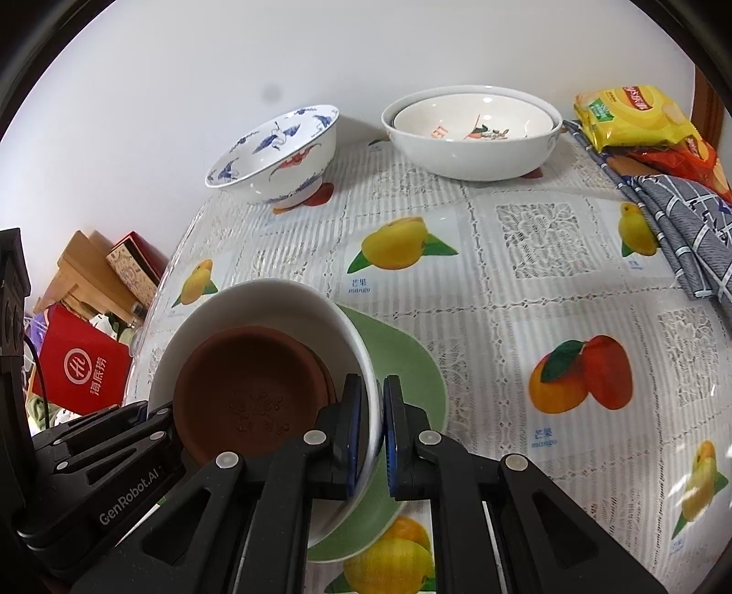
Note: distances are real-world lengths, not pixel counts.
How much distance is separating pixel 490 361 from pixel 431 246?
10.3 cm

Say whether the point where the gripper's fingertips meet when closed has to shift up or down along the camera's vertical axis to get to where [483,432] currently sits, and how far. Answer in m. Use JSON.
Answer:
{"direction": "down", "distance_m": 0.035}

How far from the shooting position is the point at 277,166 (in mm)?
230

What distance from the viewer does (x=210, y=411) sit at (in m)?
0.11

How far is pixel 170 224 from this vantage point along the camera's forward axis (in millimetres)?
492

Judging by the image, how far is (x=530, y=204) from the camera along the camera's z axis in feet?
0.71

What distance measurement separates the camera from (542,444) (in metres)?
0.13

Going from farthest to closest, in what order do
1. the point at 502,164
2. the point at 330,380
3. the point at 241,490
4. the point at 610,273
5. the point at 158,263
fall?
the point at 158,263
the point at 502,164
the point at 610,273
the point at 330,380
the point at 241,490

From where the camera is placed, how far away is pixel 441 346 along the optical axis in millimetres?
181

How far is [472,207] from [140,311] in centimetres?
66.0

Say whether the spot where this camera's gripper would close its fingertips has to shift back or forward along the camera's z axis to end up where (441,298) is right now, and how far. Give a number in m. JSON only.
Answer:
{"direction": "forward", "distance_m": 0.070}

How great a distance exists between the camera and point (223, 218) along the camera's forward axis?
1.176ft

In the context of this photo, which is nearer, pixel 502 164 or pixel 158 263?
pixel 502 164

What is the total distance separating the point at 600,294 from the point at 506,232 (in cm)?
9.3

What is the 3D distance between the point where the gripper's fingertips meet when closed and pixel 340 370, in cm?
1.8

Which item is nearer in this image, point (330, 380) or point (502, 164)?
point (330, 380)

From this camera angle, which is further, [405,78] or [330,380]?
[405,78]

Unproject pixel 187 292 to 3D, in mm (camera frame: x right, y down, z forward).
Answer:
(-228, -23, 294)

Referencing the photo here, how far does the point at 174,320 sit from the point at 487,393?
1.079 feet

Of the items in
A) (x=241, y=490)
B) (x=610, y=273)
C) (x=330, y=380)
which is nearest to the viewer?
(x=241, y=490)

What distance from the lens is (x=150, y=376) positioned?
0.25 meters

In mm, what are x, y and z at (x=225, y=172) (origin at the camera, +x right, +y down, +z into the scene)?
(-192, -182, 302)

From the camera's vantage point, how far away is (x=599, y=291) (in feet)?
0.54

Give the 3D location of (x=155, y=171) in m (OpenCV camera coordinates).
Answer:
(-0.421, -0.273, 0.376)

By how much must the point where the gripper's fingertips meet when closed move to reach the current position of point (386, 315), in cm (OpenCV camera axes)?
(0.9, -3.4, 7.5)

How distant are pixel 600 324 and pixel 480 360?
9.8 centimetres

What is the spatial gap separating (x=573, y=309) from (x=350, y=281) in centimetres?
17.4
